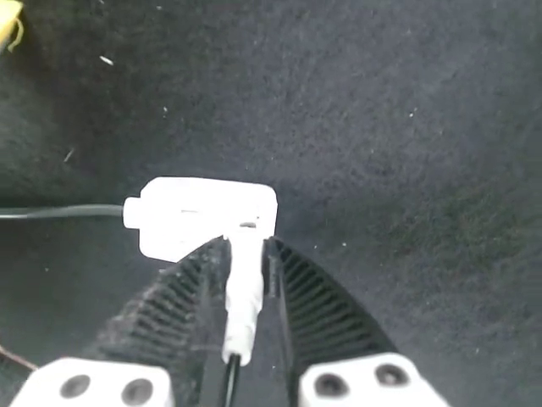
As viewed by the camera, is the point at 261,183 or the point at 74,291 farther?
the point at 74,291

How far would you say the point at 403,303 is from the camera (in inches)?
6.52

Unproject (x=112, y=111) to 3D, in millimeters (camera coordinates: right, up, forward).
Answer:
(-53, 30, 133)

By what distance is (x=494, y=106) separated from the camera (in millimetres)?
125

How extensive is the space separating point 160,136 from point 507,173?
123 millimetres

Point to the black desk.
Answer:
(406, 127)

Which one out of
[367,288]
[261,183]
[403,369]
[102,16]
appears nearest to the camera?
[403,369]

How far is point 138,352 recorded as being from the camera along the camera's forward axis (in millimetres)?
82

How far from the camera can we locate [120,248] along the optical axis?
0.161 metres

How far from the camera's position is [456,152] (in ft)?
0.435

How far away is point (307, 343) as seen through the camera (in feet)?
0.283

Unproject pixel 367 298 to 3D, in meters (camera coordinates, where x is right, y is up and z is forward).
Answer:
(0.043, -0.043, 0.165)

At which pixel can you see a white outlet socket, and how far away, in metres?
(200, 217), 0.143 metres

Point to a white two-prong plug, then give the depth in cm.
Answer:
(243, 293), 12.5 cm

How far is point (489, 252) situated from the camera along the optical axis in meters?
0.151

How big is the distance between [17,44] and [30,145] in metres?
0.035

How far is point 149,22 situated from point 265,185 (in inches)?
2.57

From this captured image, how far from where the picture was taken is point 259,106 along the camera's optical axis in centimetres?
12.9

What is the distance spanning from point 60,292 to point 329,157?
0.440 feet
